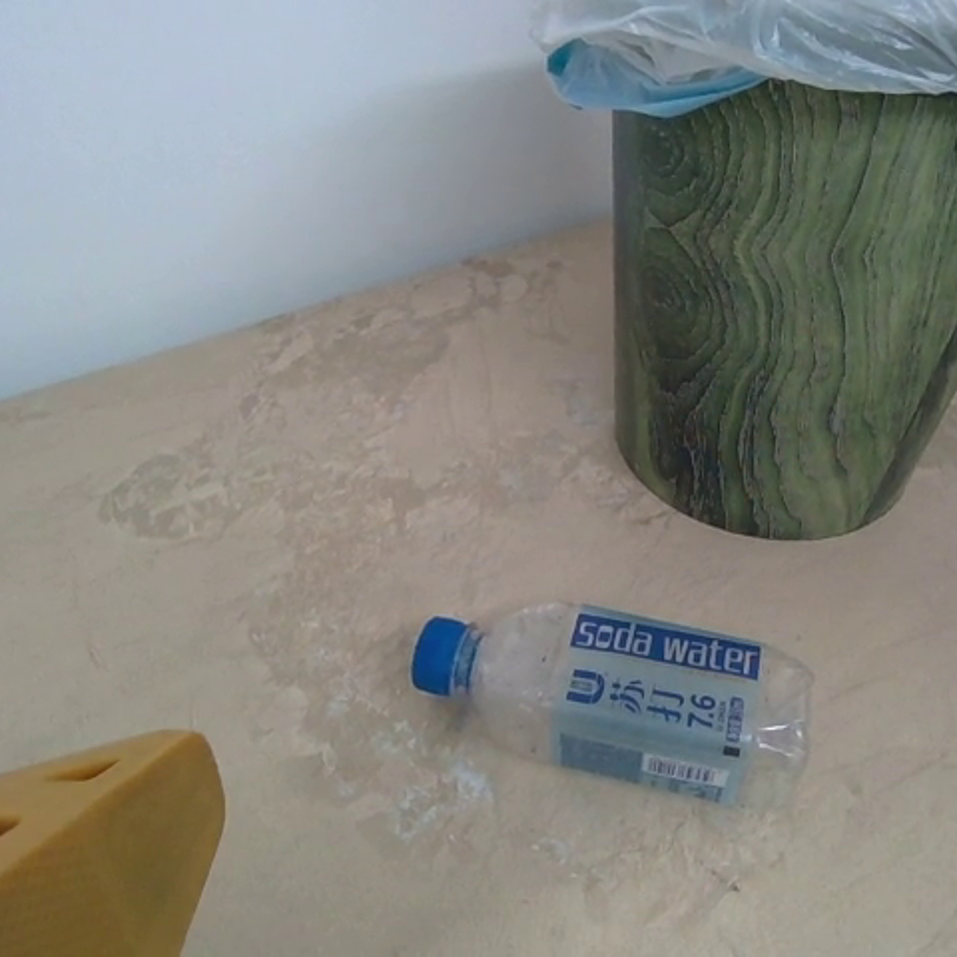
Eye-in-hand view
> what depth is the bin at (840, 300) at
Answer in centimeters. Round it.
32 centimeters
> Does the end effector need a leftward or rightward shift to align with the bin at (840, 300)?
right
